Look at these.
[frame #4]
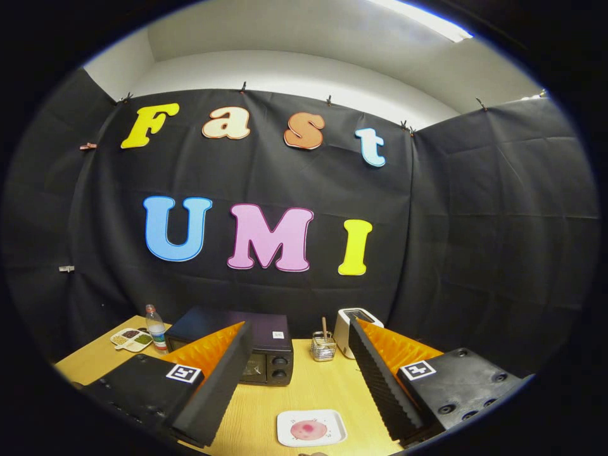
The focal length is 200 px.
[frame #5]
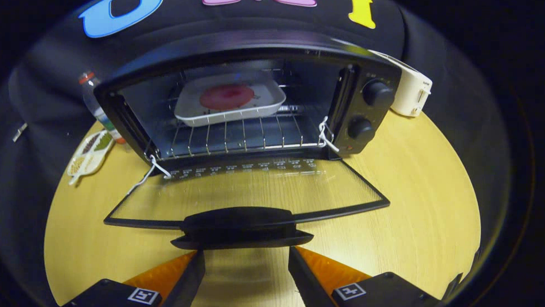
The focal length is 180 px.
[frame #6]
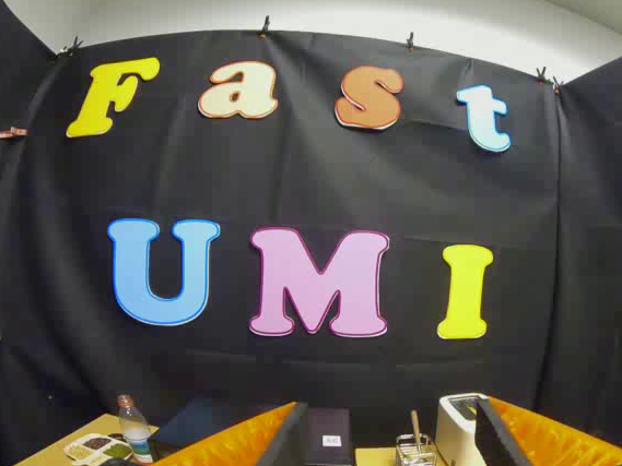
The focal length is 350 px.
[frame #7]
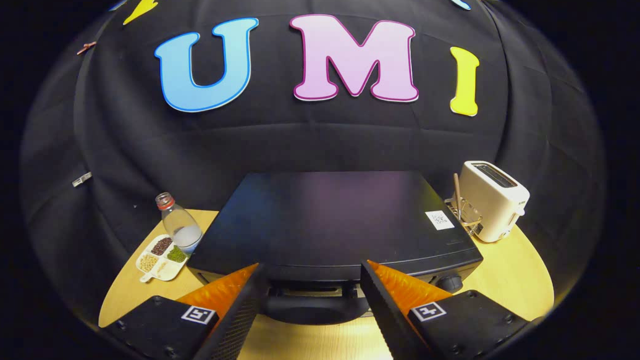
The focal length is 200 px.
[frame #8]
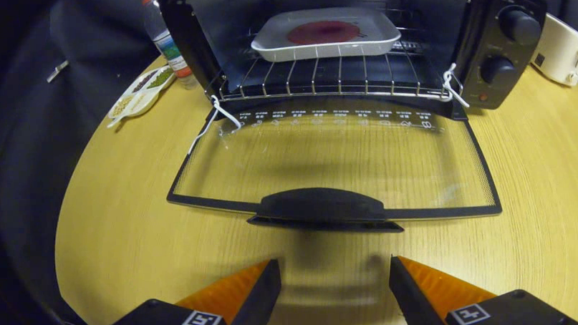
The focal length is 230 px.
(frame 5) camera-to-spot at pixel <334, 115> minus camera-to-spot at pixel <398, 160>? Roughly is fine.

-101 millimetres.

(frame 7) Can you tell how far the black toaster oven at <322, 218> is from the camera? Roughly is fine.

234 millimetres.

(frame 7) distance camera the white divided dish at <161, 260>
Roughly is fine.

314 millimetres.

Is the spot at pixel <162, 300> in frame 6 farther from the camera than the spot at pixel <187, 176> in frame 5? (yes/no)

Yes.

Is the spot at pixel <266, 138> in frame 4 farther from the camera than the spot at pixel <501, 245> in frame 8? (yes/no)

Yes.

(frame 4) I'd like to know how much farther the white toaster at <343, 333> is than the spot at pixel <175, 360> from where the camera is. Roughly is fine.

639 millimetres.

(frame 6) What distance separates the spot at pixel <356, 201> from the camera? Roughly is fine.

881 millimetres.

